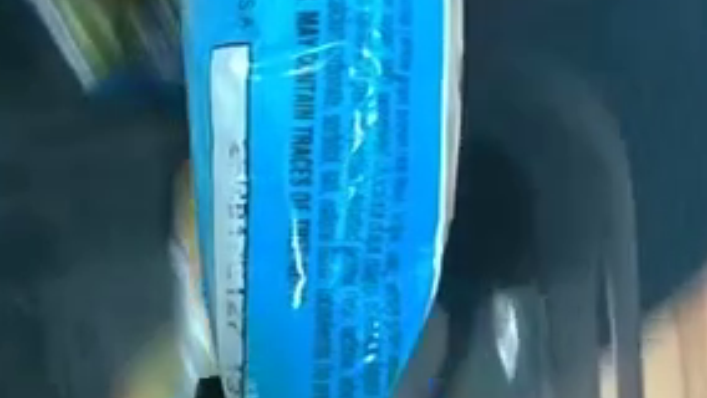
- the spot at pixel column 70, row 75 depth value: 9 in.
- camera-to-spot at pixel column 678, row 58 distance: 9 in.
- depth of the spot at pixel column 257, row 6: 3 in.
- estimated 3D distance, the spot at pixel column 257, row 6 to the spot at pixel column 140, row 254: 7 in.
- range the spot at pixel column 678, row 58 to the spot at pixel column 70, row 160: 7 in.
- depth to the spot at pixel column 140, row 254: 10 in.
